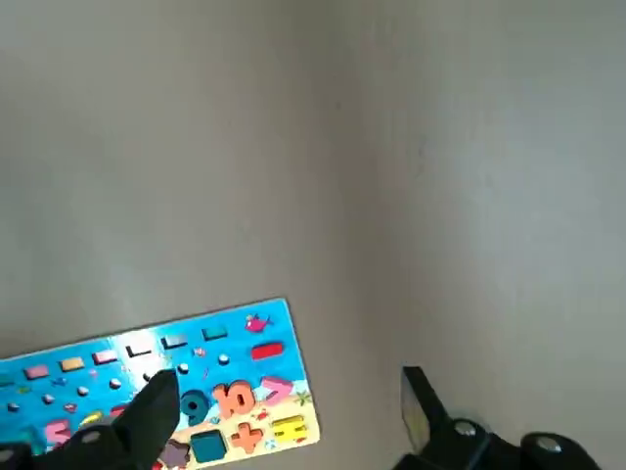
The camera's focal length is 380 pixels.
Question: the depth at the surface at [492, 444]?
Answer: Roughly 3.7 inches.

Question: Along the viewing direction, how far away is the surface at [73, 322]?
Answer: It's roughly 15.6 inches from the lens.

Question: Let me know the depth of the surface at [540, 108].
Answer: The surface at [540, 108] sits about 14.4 inches away.

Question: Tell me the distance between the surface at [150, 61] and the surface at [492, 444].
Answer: roughly 15.0 inches

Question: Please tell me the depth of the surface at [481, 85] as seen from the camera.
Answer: Somewhere near 14.1 inches.

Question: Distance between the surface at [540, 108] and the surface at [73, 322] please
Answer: About 20.5 inches.

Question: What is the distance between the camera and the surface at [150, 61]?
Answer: About 13.5 inches.

